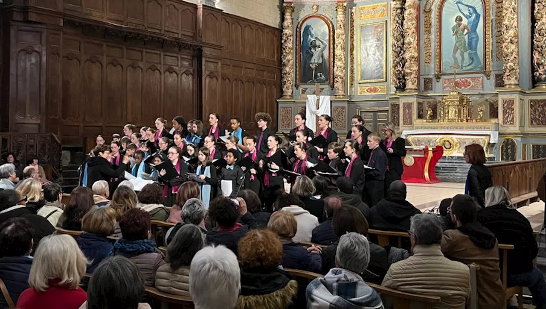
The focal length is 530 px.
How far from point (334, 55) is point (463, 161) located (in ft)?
20.8

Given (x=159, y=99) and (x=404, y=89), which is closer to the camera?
(x=159, y=99)

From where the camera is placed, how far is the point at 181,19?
1545 cm

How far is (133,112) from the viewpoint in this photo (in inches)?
567

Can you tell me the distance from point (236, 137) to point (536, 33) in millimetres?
11350

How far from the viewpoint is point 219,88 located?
1664cm

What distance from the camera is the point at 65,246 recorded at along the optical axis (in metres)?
2.69

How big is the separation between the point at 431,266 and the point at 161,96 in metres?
12.7

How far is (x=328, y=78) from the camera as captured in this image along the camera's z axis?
63.5ft

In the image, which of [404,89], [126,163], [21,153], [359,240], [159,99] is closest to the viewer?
[359,240]

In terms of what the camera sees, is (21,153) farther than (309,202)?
Yes

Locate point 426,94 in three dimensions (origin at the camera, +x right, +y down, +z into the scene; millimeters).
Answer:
(5201, -2034, 17953)

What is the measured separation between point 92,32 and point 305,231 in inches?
416

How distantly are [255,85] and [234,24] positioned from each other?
222cm

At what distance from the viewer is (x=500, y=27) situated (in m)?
16.5

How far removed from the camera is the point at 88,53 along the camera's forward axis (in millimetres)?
13328

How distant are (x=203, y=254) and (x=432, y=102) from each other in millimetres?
16421

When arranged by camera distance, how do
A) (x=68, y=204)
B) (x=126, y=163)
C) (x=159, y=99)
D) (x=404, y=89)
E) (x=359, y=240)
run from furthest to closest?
(x=404, y=89)
(x=159, y=99)
(x=126, y=163)
(x=68, y=204)
(x=359, y=240)

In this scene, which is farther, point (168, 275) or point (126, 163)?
point (126, 163)

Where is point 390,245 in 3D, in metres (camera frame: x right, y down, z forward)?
(1.11, 0.86, 5.05)

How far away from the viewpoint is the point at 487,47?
16844mm

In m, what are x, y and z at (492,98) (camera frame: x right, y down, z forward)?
(6.96, -1.76, 16.83)

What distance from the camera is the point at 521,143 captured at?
51.7 feet
